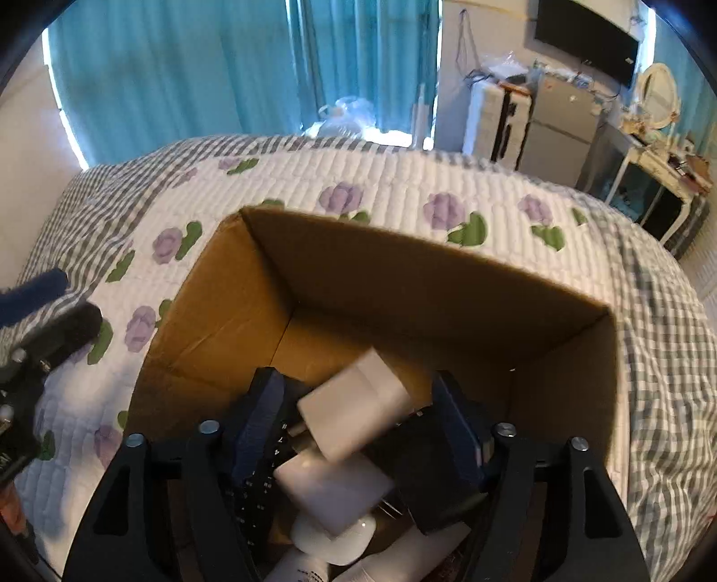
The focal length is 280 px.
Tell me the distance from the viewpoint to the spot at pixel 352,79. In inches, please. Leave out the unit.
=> 51.9
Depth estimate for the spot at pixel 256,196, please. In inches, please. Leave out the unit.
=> 12.0
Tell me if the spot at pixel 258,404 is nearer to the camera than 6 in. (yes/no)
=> yes
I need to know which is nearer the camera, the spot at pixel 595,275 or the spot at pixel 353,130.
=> spot at pixel 595,275
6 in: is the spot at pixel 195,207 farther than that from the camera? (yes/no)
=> yes
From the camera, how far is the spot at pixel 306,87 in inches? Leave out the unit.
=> 53.2
